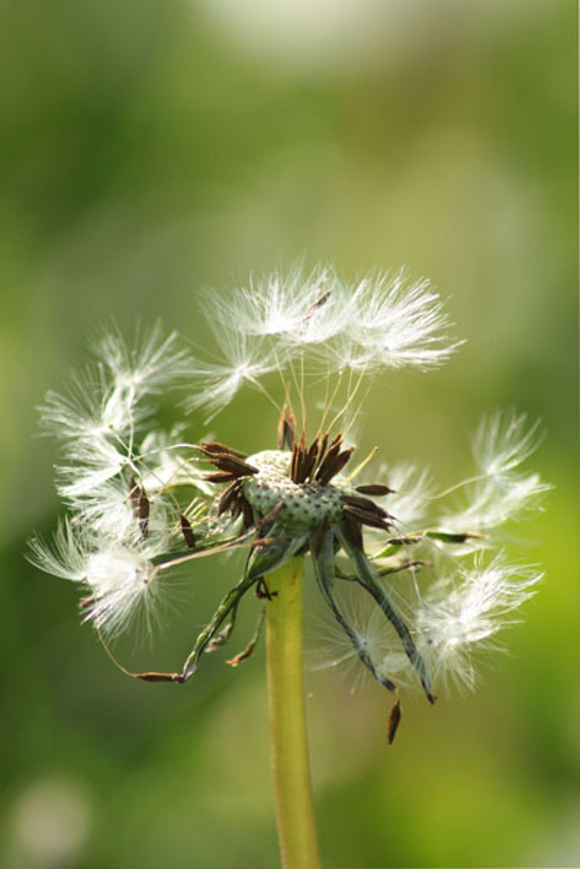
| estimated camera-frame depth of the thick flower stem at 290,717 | 119 millimeters |
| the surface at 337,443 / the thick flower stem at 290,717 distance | 23 millimeters |
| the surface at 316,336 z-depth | 135 millimeters |
